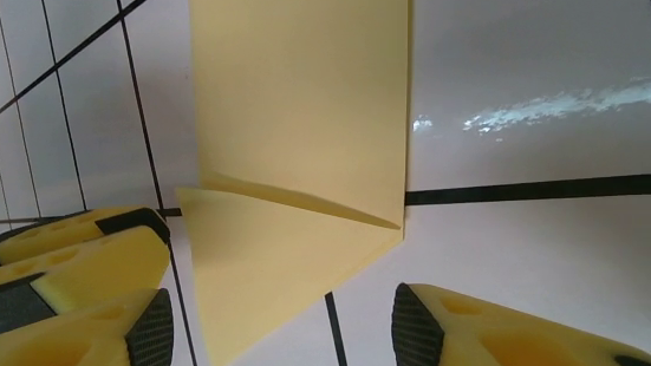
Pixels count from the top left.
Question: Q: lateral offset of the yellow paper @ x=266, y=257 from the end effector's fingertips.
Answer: 0.5cm to the left.

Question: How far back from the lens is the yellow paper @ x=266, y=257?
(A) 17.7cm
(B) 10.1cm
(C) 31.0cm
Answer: (A) 17.7cm

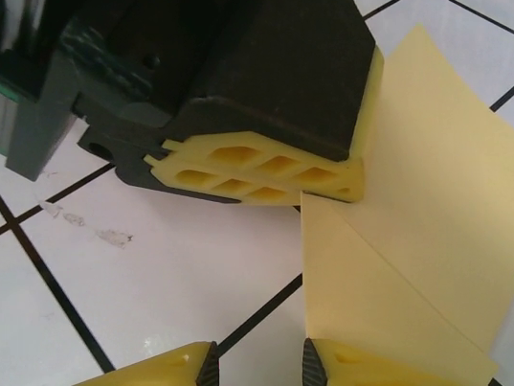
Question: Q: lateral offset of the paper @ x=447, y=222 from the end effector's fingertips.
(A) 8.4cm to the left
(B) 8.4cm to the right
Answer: (B) 8.4cm to the right

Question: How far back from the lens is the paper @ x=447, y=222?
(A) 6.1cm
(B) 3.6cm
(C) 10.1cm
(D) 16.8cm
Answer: (D) 16.8cm

